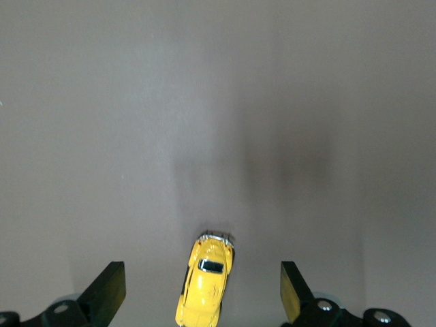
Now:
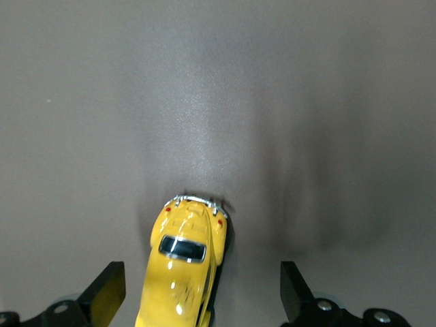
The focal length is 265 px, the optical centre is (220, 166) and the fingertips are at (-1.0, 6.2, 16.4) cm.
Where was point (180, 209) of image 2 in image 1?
[206, 243]
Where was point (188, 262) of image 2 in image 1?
[214, 274]
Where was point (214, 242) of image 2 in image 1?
[227, 261]
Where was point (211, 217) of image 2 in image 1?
[224, 247]
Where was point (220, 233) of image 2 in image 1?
[229, 256]
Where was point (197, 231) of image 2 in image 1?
[217, 256]
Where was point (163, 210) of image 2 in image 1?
[196, 244]
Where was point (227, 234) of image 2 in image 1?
[233, 256]
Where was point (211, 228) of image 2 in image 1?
[225, 253]
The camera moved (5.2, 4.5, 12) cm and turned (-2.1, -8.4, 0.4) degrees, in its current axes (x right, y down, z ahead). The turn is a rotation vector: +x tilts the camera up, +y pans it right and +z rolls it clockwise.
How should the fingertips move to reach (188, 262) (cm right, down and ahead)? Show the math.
Match in image 1: (214, 274)
Lens distortion: small
Without the rotation = (214, 274) rotated by (2.1, 8.4, -0.4) degrees = (254, 263)
Shift in x = 254 − 188 = 66 px
Pixels from centre = 254 − 220 = 34 px
Depth = (focal length × move right − pixels from centre × move ahead) / shift = (265 × 5.2 − 34 × 12) / 66 = (1378 − 408) / 66 = 970 / 66 = 14.7 cm
Right of the camera = (x − centre x) × depth / focal length = (188 − 220) × 14.7 / 265 = -1.8 cm
Down from the camera = (y − centre y) × depth / focal length = (262 − 166) × 14.7 / 265 = 5.3 cm
Offset = (right, down, depth) − fingertips = (-1.8, 5.3, 14.7) − (-1.0, 6.2, 16.4) = (-0.8, -0.9, -1.7) cm
Between the fingers? maybe
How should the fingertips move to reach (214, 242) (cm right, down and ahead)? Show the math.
Match in image 1: (227, 261)
Lens distortion: small
Without the rotation = (227, 261) rotated by (2.1, 8.4, -0.4) degrees = (267, 251)
Shift in x = 267 − 214 = 53 px
Pixels from centre = 267 − 220 = 47 px
Depth = (focal length × move right − pixels from centre × move ahead) / shift = (265 × 5.2 − 47 × 12) / 53 = (1378 − 564) / 53 = 814 / 53 = 15.4 cm
Right of the camera = (x − centre x) × depth / focal length = (214 − 220) × 15.4 / 265 = -0.3 cm
Down from the camera = (y − centre y) × depth / focal length = (242 − 166) × 15.4 / 265 = 4.4 cm
Offset = (right, down, depth) − fingertips = (-0.3, 4.4, 15.4) − (-1.0, 6.2, 16.4) = (0.7, -1.8, -1.0) cm
Between the fingers? no
